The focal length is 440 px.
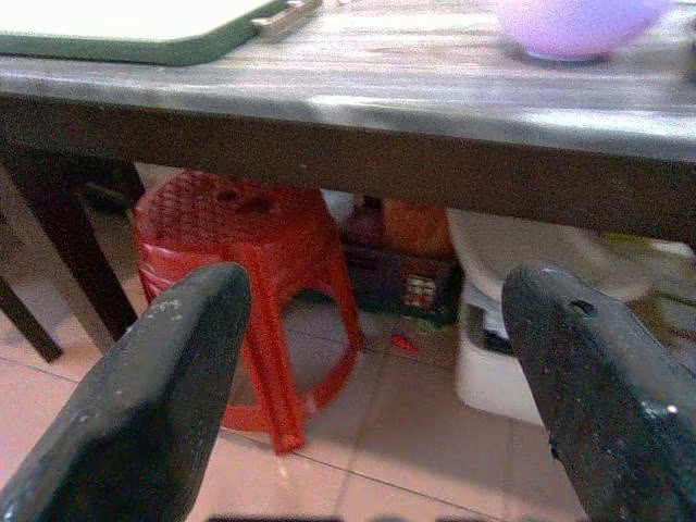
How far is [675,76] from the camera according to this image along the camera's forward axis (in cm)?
31.1

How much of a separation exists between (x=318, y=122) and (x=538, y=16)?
0.166 m

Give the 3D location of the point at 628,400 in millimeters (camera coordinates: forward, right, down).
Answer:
(61, 38, 20)

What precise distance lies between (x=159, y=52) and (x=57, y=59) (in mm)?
103

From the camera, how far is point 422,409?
0.914 m

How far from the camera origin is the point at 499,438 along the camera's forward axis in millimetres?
868

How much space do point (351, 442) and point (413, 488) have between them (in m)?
0.144

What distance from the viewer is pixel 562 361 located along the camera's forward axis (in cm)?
7.7

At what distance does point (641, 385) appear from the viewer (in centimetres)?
6.1

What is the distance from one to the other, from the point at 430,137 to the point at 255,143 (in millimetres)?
131

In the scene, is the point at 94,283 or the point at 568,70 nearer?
the point at 568,70

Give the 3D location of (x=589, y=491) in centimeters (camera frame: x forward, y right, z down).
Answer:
(7.0, 3.7, 3.7)

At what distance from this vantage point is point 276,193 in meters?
0.674

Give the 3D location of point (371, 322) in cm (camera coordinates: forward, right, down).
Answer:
(106.0, 4.4, 15.3)

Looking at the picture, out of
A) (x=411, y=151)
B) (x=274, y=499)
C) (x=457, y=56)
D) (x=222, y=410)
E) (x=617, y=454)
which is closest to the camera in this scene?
(x=617, y=454)

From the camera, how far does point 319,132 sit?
11.97 inches

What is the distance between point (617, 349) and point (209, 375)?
65 mm

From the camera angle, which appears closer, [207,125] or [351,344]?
[207,125]

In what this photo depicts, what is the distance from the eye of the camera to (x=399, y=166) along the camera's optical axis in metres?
0.309

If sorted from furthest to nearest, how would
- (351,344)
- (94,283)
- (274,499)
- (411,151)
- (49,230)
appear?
(351,344), (274,499), (94,283), (49,230), (411,151)

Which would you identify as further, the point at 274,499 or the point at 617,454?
the point at 274,499

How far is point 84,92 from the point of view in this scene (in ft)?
1.138

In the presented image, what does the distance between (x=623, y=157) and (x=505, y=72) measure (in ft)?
0.381
